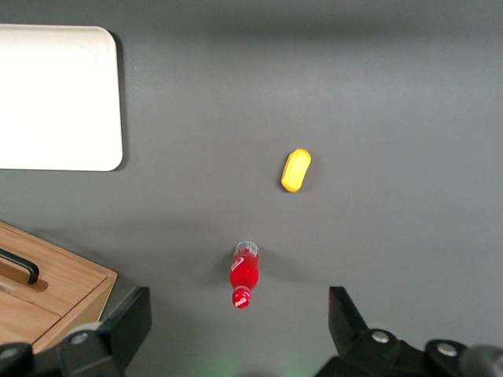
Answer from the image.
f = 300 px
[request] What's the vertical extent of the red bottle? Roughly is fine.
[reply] ~193 millimetres
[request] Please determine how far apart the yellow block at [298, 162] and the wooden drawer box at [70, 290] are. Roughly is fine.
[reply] ~478 millimetres
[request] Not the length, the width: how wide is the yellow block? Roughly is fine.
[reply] ~40 millimetres
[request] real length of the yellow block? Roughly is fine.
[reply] ~83 millimetres
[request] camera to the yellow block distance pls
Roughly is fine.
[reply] ~564 millimetres
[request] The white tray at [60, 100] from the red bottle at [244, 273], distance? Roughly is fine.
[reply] ~482 millimetres
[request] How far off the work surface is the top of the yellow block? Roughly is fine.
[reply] ~47 millimetres
